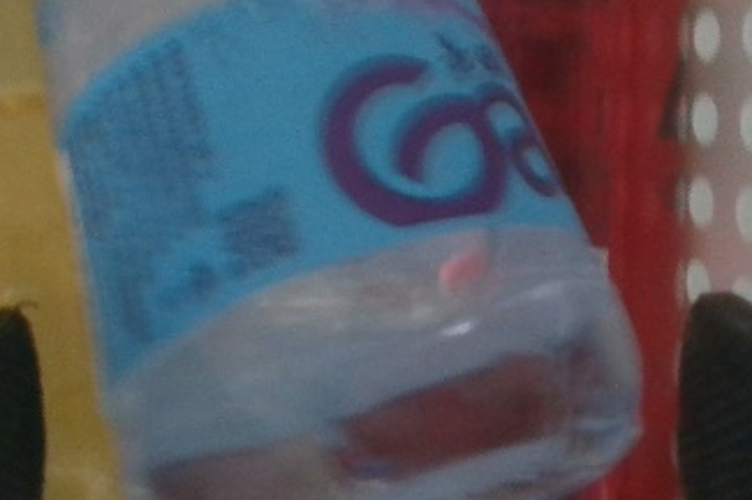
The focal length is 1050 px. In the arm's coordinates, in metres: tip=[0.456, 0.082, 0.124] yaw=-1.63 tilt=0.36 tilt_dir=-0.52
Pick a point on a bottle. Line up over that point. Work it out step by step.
Bottle: pixel (366, 355)
Spot straight below the gripper: (360, 388)
Gap right in the image ≈ 0.001 m
Gap up in the image ≈ 0.005 m
Image right, in the arm's axes = (cos(yaw), sin(yaw)) = (cos(-1.63), sin(-1.63)) = (-0.059, -0.998)
Image up, in the arm's axes = (-sin(yaw), cos(yaw)) = (0.998, -0.059)
Move = gap right × image right + gap up × image up = 0.001 × (-0.059, -0.998) + 0.005 × (0.998, -0.059) = (0.005, -0.001) m
New position = tip + move = (0.456, 0.082) + (0.005, -0.001) = (0.461, 0.081) m
Distance to move = √(0.005² + (-0.001)²) = 0.005 m
Lined up to begin with (within 0.02 m)? 0.005 < 0.02, so yes
